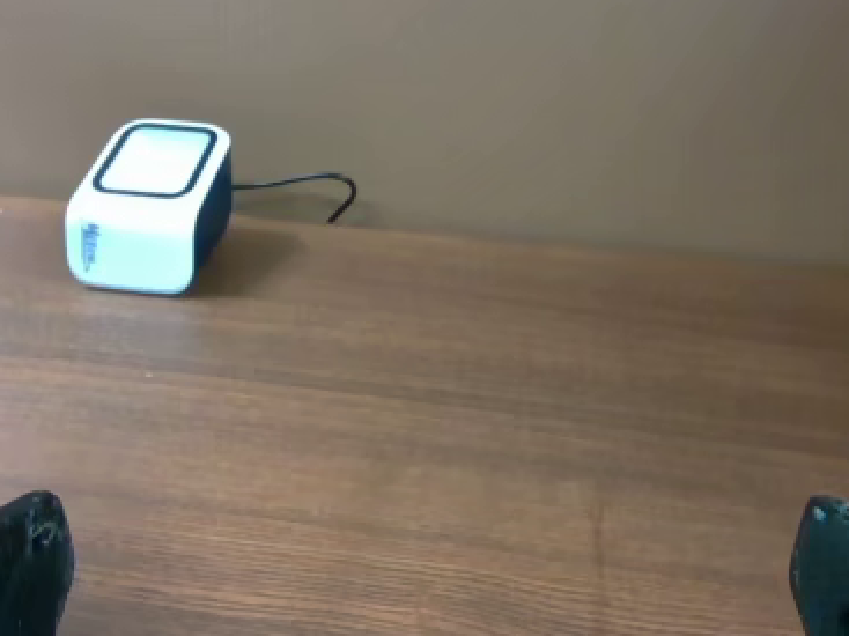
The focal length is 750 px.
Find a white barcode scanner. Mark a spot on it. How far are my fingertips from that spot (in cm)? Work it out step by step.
Where the fingertips would meet: at (430, 530), depth ≈ 9.5 cm
White barcode scanner: at (149, 211), depth ≈ 49.3 cm
Ahead = object depth - fingertip depth = 49.3 - 9.5 = 39.8 cm
Right of the fingertips ≈ -18.6 cm
Down from the fingertips ≈ -6.3 cm
Distance = sqrt(ahead^2 + right^2 + down^2) = sqrt(39.8^2 + (-18.6)^2 + (-6.3)^2) = 44.4 cm
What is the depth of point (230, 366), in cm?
44.1
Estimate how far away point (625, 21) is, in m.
0.556
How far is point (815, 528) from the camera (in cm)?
9.0
